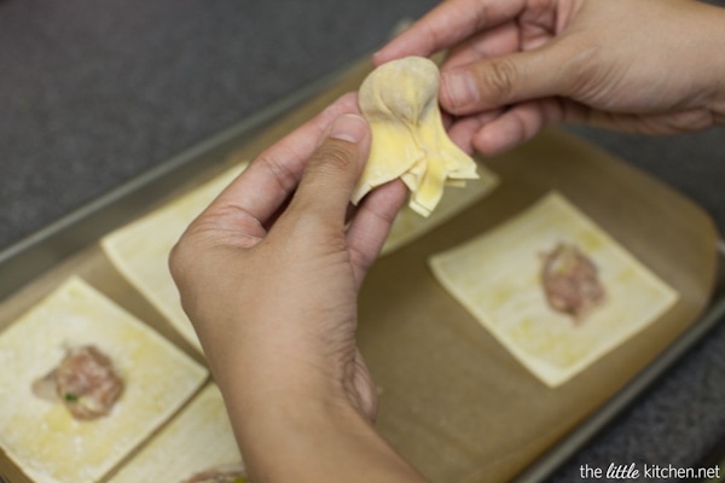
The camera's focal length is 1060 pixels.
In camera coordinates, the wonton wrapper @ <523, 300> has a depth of 47 cm.
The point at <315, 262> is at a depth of 33 cm.
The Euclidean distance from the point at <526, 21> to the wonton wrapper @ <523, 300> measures 12 cm.
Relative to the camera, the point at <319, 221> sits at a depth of 33 cm.
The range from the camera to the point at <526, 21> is 45 cm.
